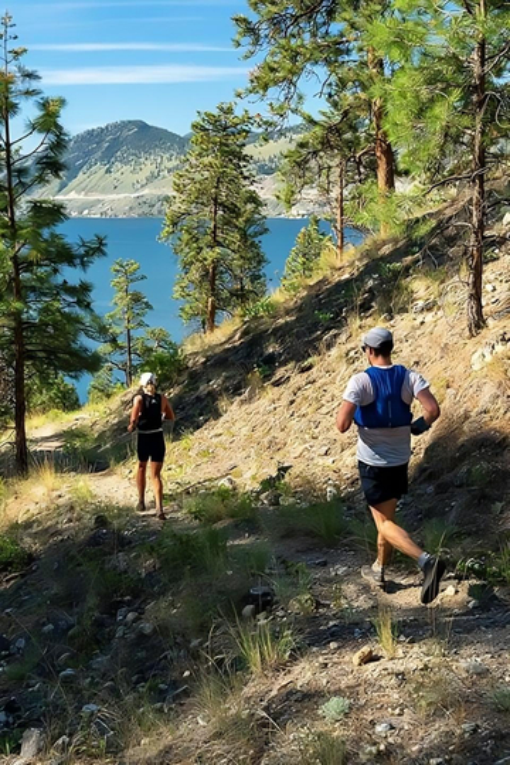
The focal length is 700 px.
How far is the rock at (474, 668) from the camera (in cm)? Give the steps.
Endpoints: (461, 667), (487, 668)
Actual size ≈ 16.1 cm
Size in the image = √((487 - 461)² + (668 - 667)²) = 26 px
Depth = focal length × actual size / size in the image = 700 × 16.1 / 26 = 433.5 cm
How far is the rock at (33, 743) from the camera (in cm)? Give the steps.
Endpoints: (31, 728), (31, 759)
Actual size ≈ 22.2 cm
Size in the image = 759 - 728 = 31 px
Depth = focal length × actual size / size in the image = 700 × 22.2 / 31 = 501.3 cm
